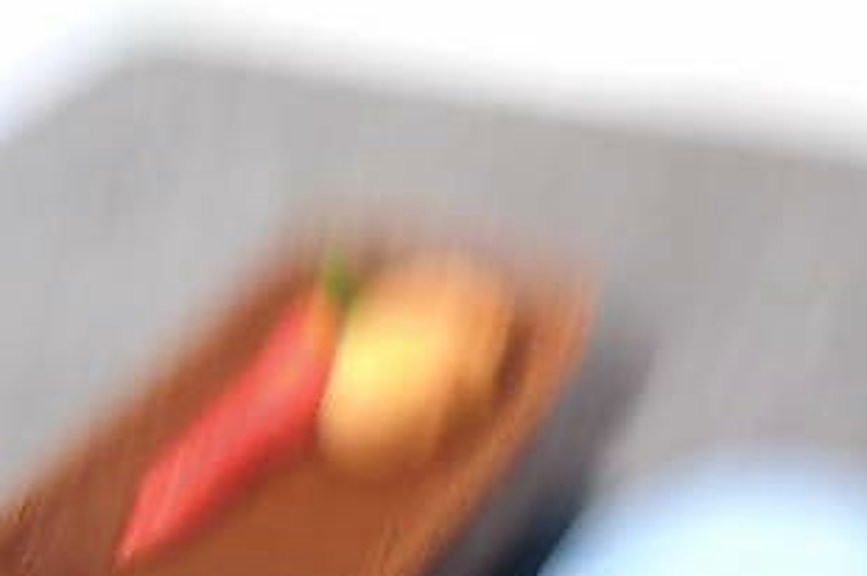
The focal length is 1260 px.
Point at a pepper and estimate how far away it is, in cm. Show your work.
Pixel: (258, 423)
Edges: (139, 558), (339, 328)
Size in pixels = √((339 − 139)² + (558 − 328)²) = 305 px
True size ≈ 14.6 cm
Distance = focal length × true size ÷ size in pixels = 1260 × 14.6 ÷ 305 = 60.3 cm
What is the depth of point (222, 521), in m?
0.604
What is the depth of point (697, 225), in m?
0.739
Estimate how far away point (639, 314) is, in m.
0.691
